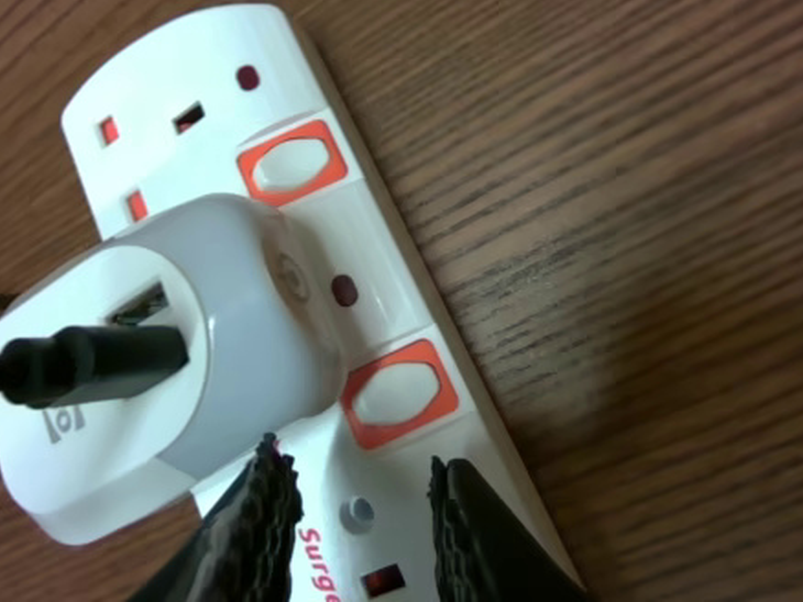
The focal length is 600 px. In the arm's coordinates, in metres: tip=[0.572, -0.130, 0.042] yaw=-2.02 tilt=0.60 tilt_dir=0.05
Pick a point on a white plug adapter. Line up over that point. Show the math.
White plug adapter: at (204, 272)
Spot straight below the gripper: (411, 458)
Error right in the image ≈ -0.025 m
Error up in the image ≈ 0.034 m
Image right, in the arm's axes = (cos(yaw), sin(yaw)) = (cos(-2.02), sin(-2.02)) = (-0.434, -0.901)
Image up, in the arm's axes = (-sin(yaw), cos(yaw)) = (0.901, -0.434)
Move = error right * image right + error up * image up = -0.025 * (-0.434, -0.901) + 0.034 * (0.901, -0.434) = (0.041, 0.008) m
Goal = tip + move = (0.572, -0.130) + (0.041, 0.008) = (0.613, -0.122) m
Length of the move = sqrt(0.041^2 + 0.008^2) = 0.042 m
Lined up already (within 0.02 m)? 0.042 >= 0.02, so no
